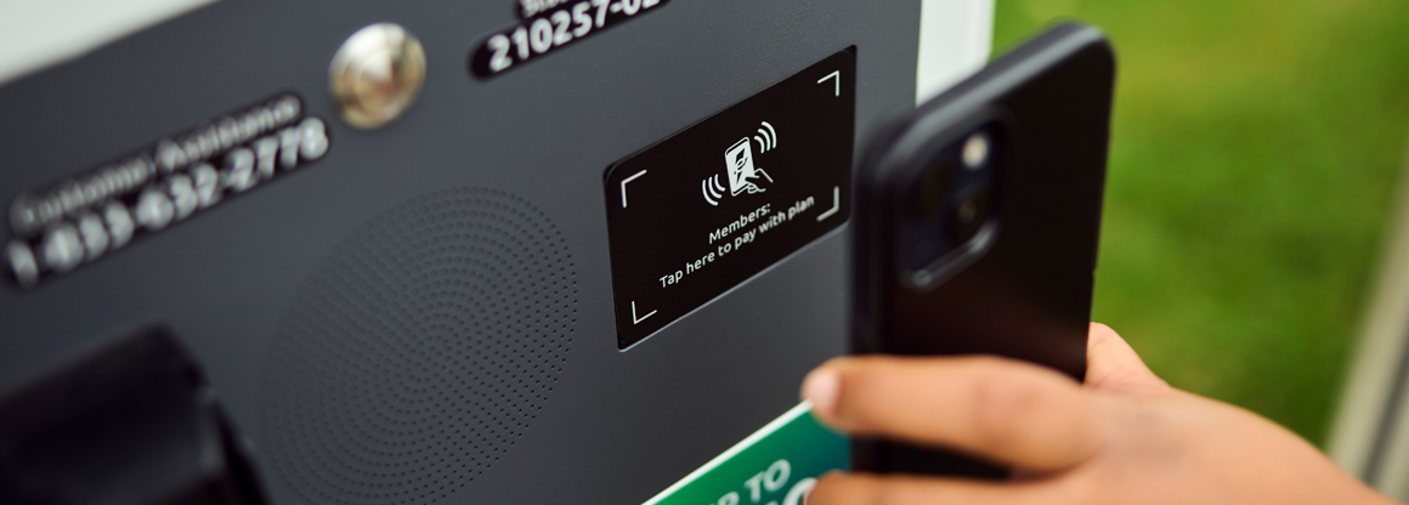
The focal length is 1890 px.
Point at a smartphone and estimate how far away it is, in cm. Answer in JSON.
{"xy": [986, 221], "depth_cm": 44.8}
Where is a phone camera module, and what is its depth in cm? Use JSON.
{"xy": [951, 204], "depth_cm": 43.2}
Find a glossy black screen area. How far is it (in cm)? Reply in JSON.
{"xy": [729, 196], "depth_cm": 51.2}
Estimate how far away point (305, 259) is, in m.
0.43
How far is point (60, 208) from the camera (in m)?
0.39
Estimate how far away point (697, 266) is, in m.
0.52
